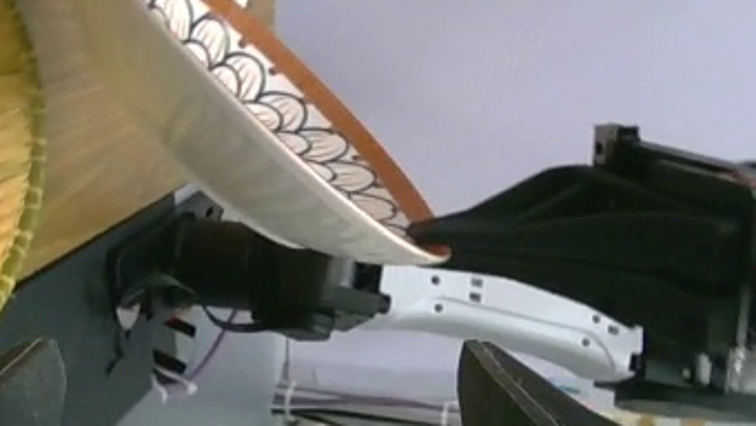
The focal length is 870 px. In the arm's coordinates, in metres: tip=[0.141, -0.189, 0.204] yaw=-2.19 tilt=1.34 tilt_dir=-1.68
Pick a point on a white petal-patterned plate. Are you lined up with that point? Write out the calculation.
White petal-patterned plate: pixel (269, 143)
Going straight down, the gripper lands: left of the picture
Error right in the picture ≈ 0.115 m
Error up in the picture ≈ 0.003 m
Picture right, in the arm's axes = (cos(yaw), sin(yaw)) = (cos(-2.19), sin(-2.19)) = (-0.580, -0.814)
Picture up, in the arm's axes = (-sin(yaw), cos(yaw)) = (0.814, -0.580)
Move = error right × picture right + error up × picture up = 0.115 × (-0.580, -0.814) + 0.003 × (0.814, -0.580) = (-0.064, -0.095) m
Goal = tip + move = (0.141, -0.189) + (-0.064, -0.095) = (0.077, -0.284) m
Length of the move = √((-0.064)² + (-0.095)²) = 0.115 m
Lined up (within 0.02 m)? 0.115 ≥ 0.02, so no
